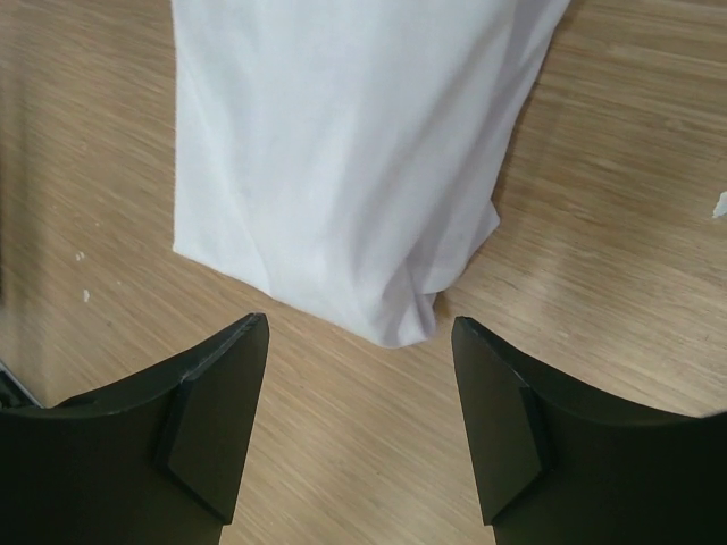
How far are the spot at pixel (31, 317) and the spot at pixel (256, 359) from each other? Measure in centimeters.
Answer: 56.6 cm
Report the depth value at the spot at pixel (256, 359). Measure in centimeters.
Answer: 13.8 cm
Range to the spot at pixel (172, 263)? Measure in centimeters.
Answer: 37.5 cm
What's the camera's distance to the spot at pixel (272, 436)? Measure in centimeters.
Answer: 35.3 cm
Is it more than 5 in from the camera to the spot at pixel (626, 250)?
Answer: Yes
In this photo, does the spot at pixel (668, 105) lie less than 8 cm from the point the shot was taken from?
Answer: No
